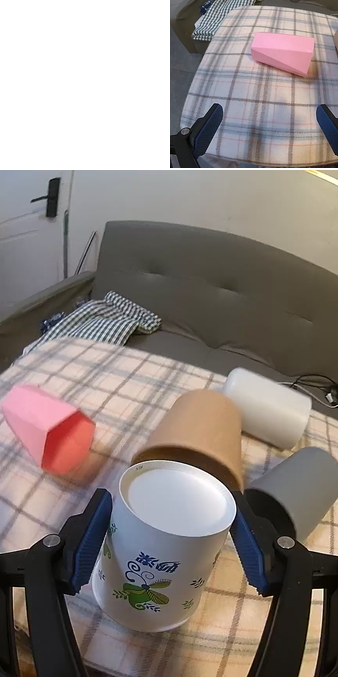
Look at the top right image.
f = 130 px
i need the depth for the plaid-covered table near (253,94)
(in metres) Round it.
About 0.19 m.

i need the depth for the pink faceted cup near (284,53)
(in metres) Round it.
About 0.18 m.

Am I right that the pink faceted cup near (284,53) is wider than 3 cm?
Yep.

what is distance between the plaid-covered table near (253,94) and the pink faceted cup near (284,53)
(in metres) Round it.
About 0.08 m.

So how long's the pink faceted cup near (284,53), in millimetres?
About 93 mm.

